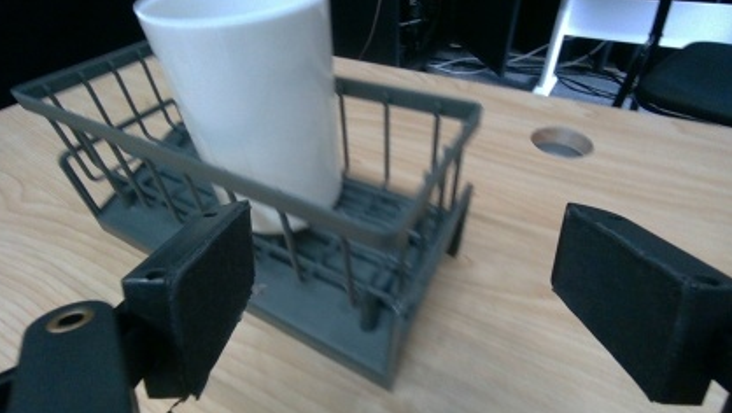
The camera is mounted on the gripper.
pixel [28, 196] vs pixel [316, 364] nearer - pixel [316, 364]
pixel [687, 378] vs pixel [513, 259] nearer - pixel [687, 378]
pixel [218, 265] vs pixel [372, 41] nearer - pixel [218, 265]
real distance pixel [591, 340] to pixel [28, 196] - 407 mm
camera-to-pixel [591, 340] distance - 192 mm
